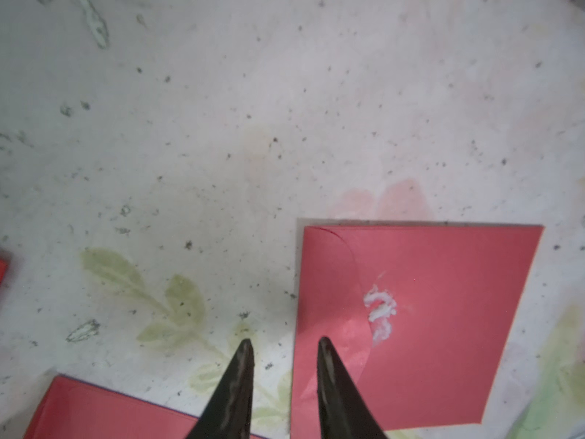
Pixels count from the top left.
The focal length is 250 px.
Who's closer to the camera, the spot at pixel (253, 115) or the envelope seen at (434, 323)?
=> spot at pixel (253, 115)
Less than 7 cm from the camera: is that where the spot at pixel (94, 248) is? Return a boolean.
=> False
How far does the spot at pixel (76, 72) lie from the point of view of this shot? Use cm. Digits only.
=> 7.6
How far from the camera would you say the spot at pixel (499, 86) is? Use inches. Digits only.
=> 3.7
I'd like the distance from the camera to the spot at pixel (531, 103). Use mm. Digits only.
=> 98
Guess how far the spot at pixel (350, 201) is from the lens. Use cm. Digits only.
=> 10.0
